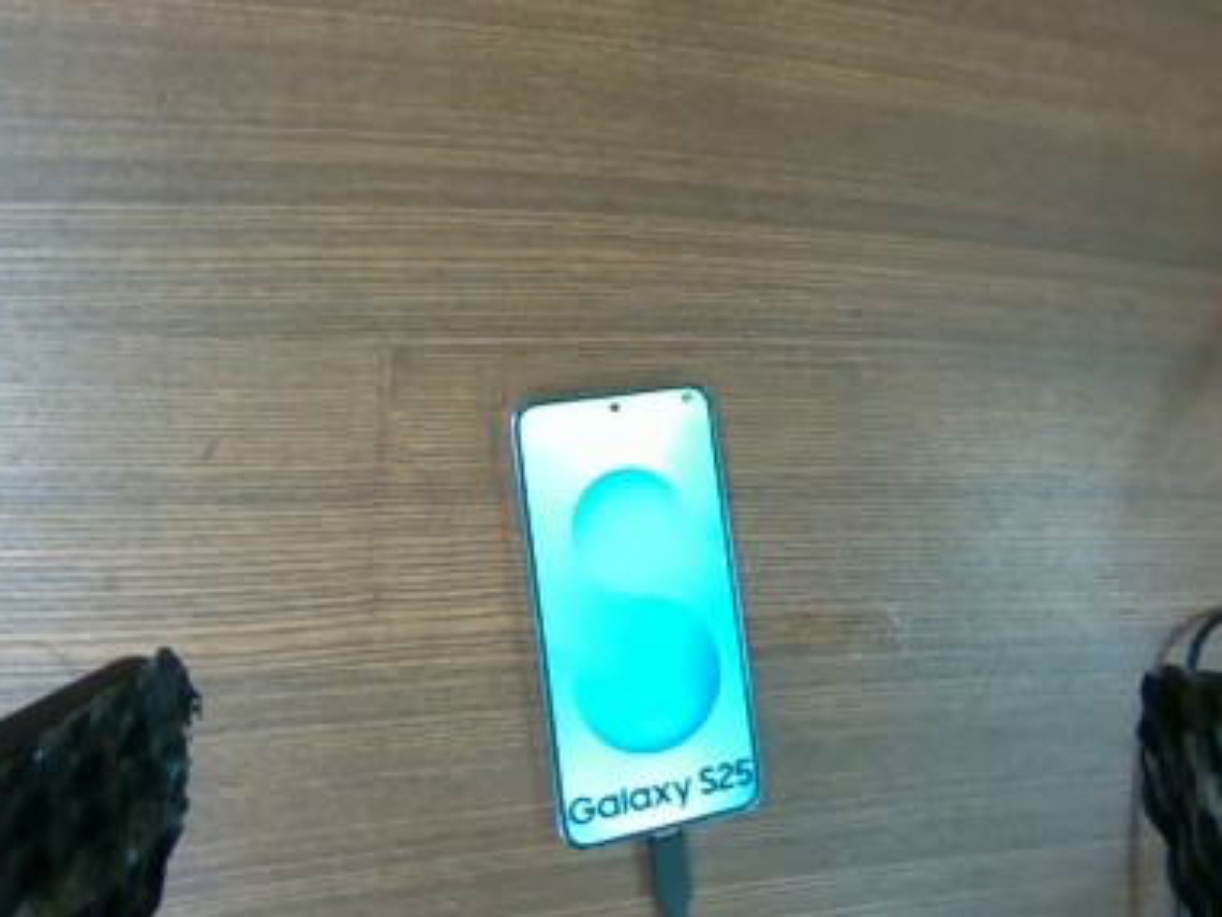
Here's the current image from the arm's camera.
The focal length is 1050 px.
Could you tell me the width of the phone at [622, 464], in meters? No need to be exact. A gripper closing on the phone at [622, 464] needs an opening of about 0.07 meters.
